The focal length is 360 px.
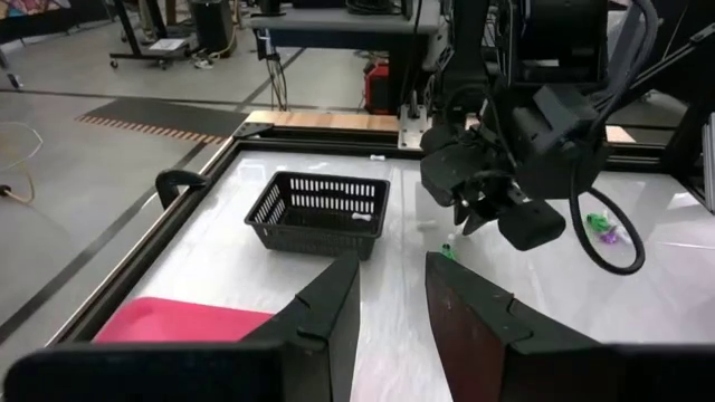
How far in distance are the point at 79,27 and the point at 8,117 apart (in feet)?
9.636

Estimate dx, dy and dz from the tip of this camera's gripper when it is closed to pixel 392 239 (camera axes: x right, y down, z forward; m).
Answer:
(0.030, 0.025, 0.347)

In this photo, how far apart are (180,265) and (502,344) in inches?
17.22

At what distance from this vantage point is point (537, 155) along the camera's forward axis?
26.4 cm

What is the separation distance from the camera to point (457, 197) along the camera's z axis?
1.146 ft

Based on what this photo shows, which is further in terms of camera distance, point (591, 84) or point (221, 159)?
point (221, 159)

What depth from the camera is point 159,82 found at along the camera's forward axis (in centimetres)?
345.9

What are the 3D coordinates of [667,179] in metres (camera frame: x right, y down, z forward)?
(0.481, -0.039, 0.561)

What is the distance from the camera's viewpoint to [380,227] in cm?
39.9

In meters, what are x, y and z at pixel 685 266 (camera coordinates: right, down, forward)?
(0.377, 0.072, 0.415)

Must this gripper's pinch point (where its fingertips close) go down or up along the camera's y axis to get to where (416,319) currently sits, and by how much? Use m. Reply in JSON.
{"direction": "down", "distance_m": 0.097}

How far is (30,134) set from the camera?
2598 mm

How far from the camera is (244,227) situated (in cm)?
47.9

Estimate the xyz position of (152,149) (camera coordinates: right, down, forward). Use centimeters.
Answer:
(-139.8, -37.2, 241.3)

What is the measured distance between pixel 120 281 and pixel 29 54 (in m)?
5.546

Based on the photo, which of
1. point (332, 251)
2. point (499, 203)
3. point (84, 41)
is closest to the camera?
point (499, 203)

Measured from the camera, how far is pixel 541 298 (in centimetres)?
38.0

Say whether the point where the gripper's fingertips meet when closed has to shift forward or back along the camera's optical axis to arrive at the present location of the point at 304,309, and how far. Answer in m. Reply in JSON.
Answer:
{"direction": "back", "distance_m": 0.041}

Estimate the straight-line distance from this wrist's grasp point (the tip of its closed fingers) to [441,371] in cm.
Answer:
25.4

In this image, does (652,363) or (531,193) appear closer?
(652,363)

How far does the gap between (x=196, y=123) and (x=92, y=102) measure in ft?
3.769

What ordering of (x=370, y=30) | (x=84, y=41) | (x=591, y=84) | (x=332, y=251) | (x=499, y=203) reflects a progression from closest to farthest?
(x=591, y=84) < (x=499, y=203) < (x=332, y=251) < (x=370, y=30) < (x=84, y=41)

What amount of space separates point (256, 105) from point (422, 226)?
9.241 ft

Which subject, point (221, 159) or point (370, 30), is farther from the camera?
point (370, 30)

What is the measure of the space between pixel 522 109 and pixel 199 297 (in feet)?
1.199

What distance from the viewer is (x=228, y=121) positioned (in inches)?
108.50

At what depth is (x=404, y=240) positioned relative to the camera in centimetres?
45.6
